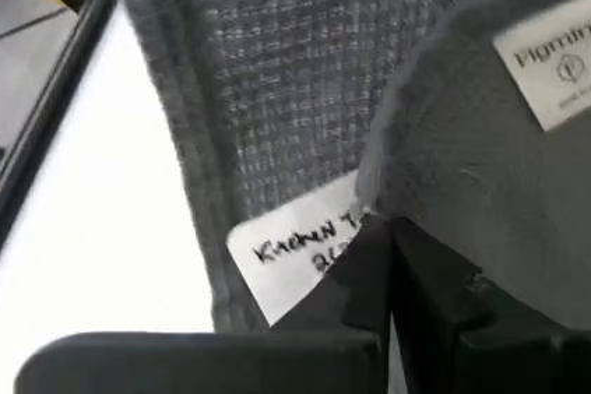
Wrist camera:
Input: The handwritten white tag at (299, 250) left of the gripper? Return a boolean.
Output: true
